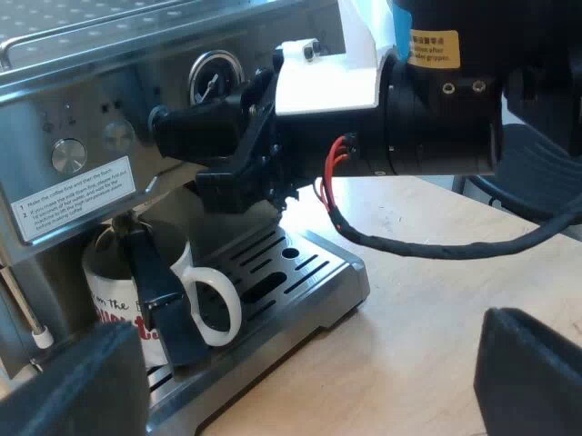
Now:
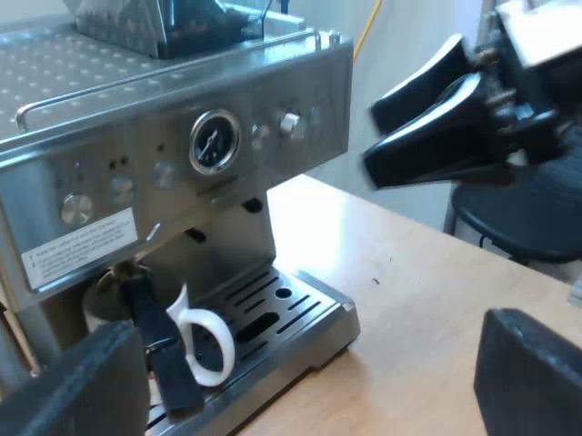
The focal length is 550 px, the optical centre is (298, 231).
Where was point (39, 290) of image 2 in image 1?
[32, 242]
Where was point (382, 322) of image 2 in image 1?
[392, 282]
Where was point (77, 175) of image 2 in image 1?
[68, 118]
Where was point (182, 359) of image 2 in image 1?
[186, 315]
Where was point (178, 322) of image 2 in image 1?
[182, 280]
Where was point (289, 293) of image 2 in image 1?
[296, 253]
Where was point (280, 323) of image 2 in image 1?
[288, 283]
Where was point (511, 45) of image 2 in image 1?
out of view
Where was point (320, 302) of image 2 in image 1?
[328, 262]
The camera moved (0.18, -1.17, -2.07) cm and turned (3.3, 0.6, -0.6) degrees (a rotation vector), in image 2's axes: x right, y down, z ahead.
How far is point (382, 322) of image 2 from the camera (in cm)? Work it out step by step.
Match in image 1: (392, 282)
Lens distortion: small
Without the rotation = (392, 282) rotated by (-3.3, -0.6, 0.6) degrees = (386, 315)
Disparity in y = 315 - 322 = -7 px, too small to triangulate
Depth by eye ~ 64.2 cm
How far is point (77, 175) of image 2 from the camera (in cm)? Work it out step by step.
Match in image 1: (68, 118)
Lens distortion: small
Without the rotation = (68, 118) rotated by (-3.3, -0.6, 0.6) degrees = (65, 148)
Disparity in y = 148 - 175 = -27 px
Pixels from centre = 148 - 231 = -83 px
Depth = (focal length * move down - pixels from centre * move ahead) / disparity = (550 * (-1.17) - (-83) * (-2.07)) / (-27) = (-643.5 - 171.81) / (-27) = -815.31 / (-27) = 30.2 cm
